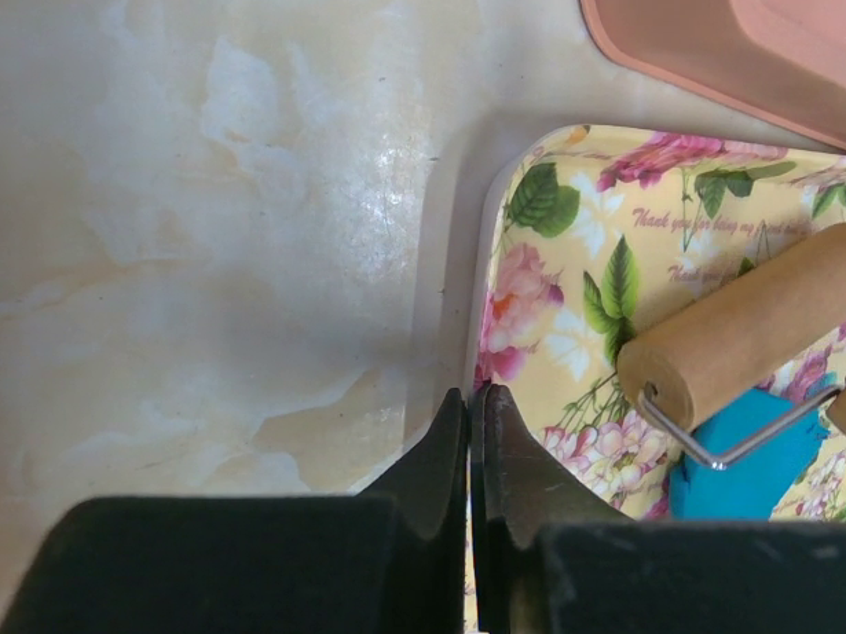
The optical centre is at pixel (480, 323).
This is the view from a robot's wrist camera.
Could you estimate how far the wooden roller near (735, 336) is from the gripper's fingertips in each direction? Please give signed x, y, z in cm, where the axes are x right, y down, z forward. (7.7, -1.5, 2.9)
